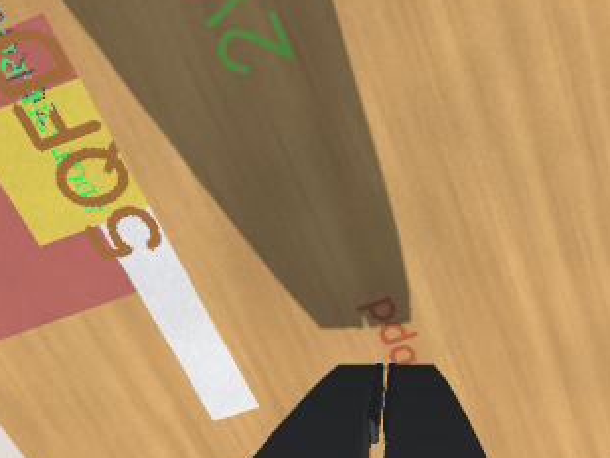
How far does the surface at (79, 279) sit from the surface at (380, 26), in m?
approximately 0.077 meters
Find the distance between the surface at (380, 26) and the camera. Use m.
approximately 0.112 meters
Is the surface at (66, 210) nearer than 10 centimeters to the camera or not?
no
